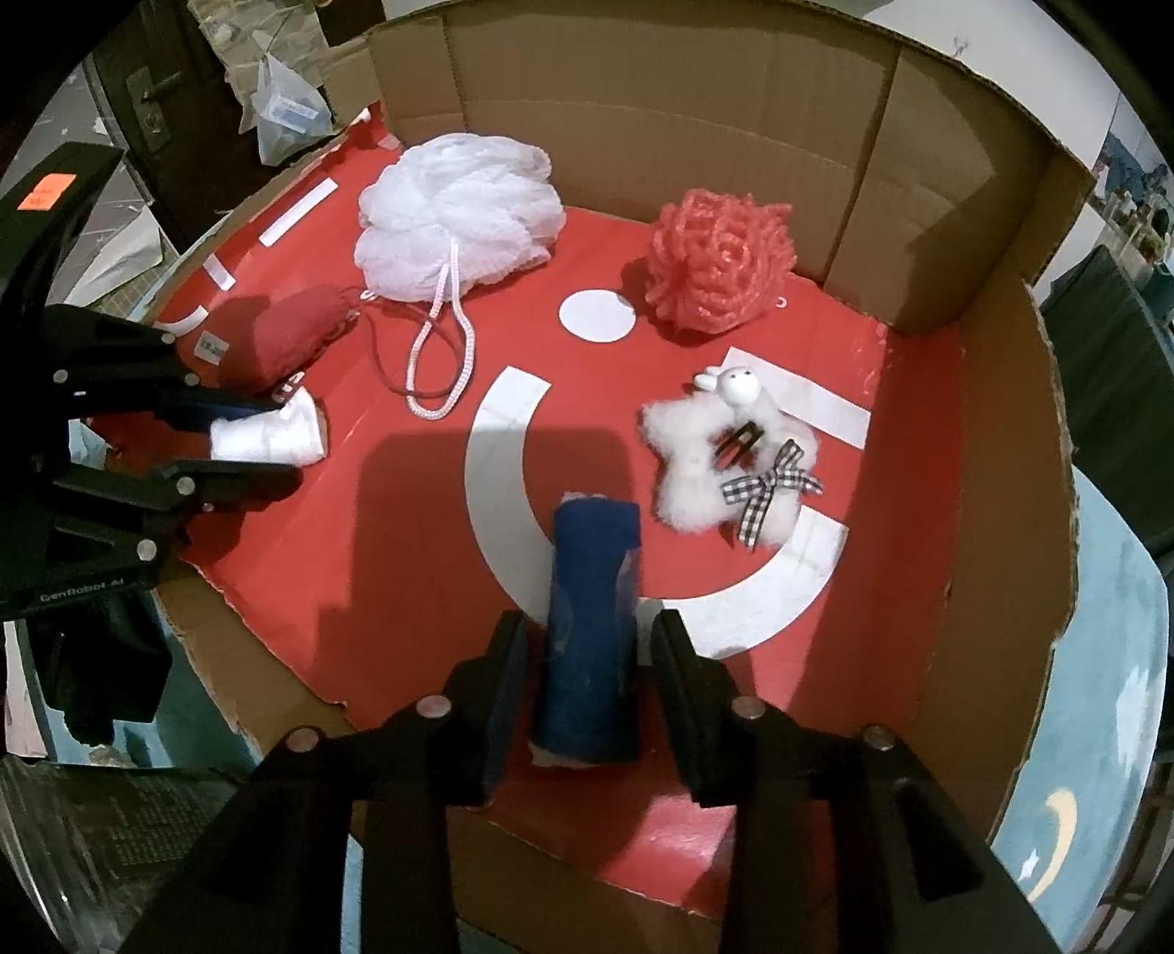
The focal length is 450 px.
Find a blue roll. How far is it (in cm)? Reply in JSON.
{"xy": [585, 717], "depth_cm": 10.3}
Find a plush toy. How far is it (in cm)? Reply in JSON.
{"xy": [756, 494], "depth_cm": 12.9}
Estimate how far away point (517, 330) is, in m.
0.173
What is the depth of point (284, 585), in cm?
13.3
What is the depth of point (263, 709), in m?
0.092
